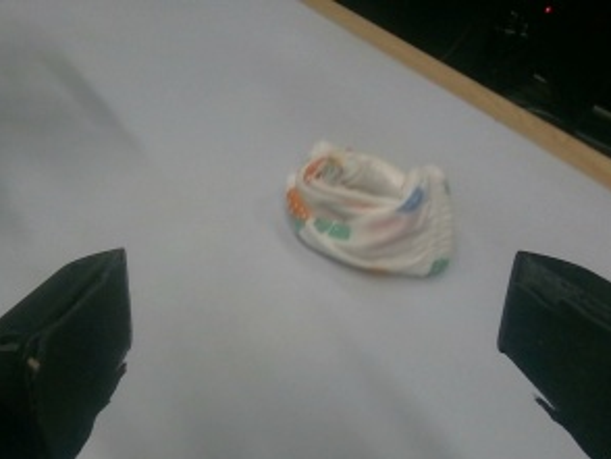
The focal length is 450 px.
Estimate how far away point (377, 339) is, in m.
0.24
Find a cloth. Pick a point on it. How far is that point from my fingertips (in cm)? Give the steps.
Where the fingertips would meet: pixel (305, 274), depth ≈ 11.2 cm
Cloth: pixel (368, 210), depth ≈ 25.9 cm
Ahead = object depth - fingertip depth = 25.9 - 11.2 = 14.7 cm
Right of the fingertips ≈ 4.8 cm
Down from the fingertips ≈ -2.8 cm
Total distance = √(ahead² + right² + down²) = √(14.7² + 4.8² + (-2.8)²) = 15.7 cm
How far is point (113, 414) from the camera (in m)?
0.20
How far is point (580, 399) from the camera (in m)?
0.07
